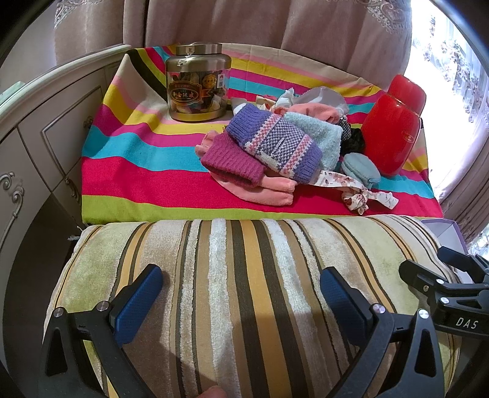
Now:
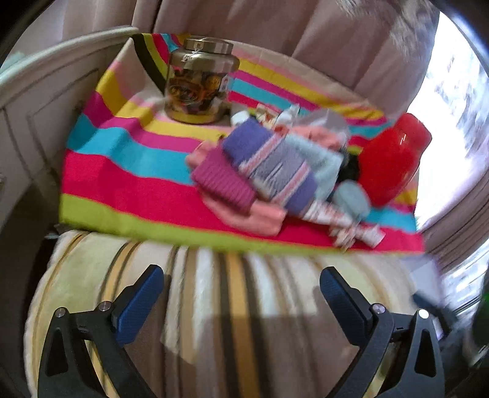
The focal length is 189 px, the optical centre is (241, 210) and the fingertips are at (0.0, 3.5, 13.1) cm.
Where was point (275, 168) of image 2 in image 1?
[278, 143]
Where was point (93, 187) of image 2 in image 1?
[111, 185]
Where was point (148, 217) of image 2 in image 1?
[165, 203]
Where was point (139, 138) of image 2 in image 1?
[150, 140]
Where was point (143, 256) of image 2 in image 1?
[156, 234]
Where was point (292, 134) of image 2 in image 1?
[290, 112]
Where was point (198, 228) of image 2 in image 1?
[214, 207]
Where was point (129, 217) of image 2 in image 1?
[147, 206]
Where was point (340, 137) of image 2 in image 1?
[337, 110]
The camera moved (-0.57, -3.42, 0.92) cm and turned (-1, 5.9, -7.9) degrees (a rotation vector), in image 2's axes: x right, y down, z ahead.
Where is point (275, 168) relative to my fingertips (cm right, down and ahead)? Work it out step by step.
In image 1: (278, 143)
Lens distortion: too large to triangulate
Estimated depth ≈ 21.6 cm
Right of the camera ≈ 4.0 cm
Down from the camera ≈ -4.9 cm
Offset = (right, down, depth) - fingertips = (4.0, -4.9, 21.6) - (0.0, 3.5, 13.1) = (4.0, -8.4, 8.5) cm
If I closed now, would that point be between the fingertips? no
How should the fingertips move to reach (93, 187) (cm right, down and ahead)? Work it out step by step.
In image 1: (111, 185)
Lens distortion: too large to triangulate
Estimated depth ≈ 17.7 cm
Right of the camera ≈ -18.0 cm
Down from the camera ≈ -2.7 cm
Offset = (right, down, depth) - fingertips = (-18.0, -2.7, 17.7) - (0.0, 3.5, 13.1) = (-18.0, -6.2, 4.6) cm
If I closed now, would that point be between the fingertips? no
